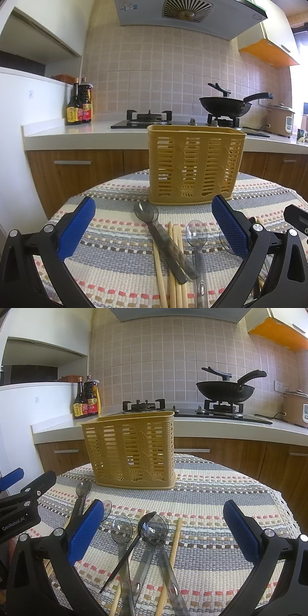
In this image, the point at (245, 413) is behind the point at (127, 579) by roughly 74.1 centimeters.
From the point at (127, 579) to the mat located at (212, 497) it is 20.2 centimeters.
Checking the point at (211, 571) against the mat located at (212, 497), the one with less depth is the point at (211, 571).
